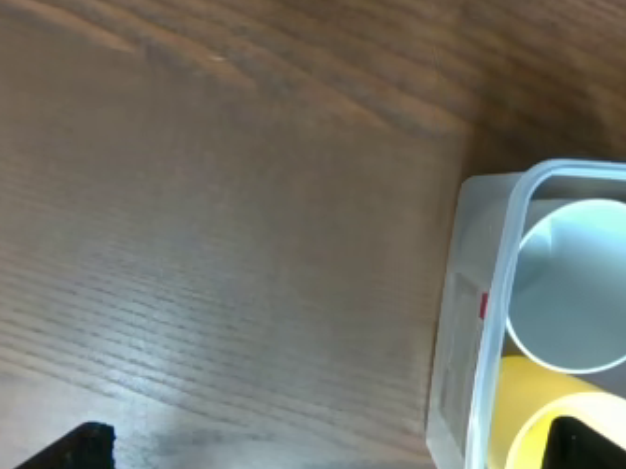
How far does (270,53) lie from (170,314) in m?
0.149

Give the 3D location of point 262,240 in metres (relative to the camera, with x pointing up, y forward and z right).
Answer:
(-0.003, 0.330, -0.027)

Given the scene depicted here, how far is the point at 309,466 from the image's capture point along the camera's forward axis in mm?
352

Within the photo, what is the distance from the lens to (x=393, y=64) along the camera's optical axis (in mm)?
323

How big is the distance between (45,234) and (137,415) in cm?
11.1

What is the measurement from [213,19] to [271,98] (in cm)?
4.9

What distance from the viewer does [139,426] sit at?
337 mm

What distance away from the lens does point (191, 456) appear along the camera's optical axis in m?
0.343

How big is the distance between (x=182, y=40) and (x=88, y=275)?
0.132 metres

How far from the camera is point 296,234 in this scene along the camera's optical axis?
33.1 cm

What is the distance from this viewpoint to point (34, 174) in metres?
0.311

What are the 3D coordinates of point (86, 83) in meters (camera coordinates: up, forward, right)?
(0.077, 0.308, -0.115)

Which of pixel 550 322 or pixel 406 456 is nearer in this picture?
pixel 550 322

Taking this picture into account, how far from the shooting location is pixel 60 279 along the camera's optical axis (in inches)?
12.62

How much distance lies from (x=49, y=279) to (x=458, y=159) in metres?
0.229

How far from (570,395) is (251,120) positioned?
0.669ft

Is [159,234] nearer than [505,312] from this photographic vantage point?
No

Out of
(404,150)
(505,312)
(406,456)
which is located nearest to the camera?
(505,312)

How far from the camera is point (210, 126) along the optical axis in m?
0.318

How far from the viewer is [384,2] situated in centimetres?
31.8

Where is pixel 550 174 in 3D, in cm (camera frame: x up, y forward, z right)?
(2.4, 23.9, 9.4)

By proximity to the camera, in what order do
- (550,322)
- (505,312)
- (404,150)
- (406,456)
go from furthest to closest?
(406,456), (404,150), (550,322), (505,312)
